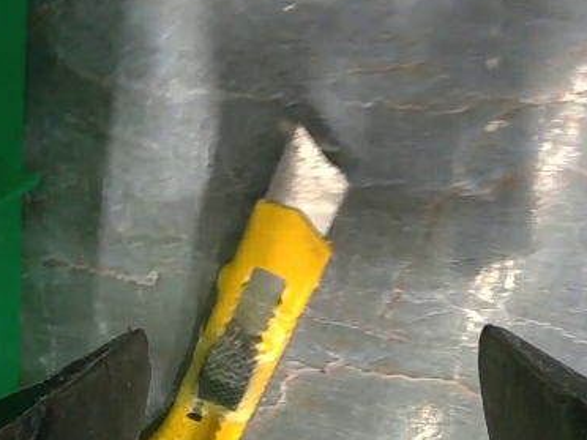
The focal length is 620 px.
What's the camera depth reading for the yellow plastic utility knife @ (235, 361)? ~17.2 cm
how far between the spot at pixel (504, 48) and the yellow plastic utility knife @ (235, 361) ~10.6 cm
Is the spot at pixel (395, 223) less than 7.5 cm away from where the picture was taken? No
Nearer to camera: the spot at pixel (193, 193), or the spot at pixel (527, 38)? The spot at pixel (527, 38)
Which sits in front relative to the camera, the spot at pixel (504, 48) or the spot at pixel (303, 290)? The spot at pixel (504, 48)
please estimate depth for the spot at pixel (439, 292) ~16.6 cm
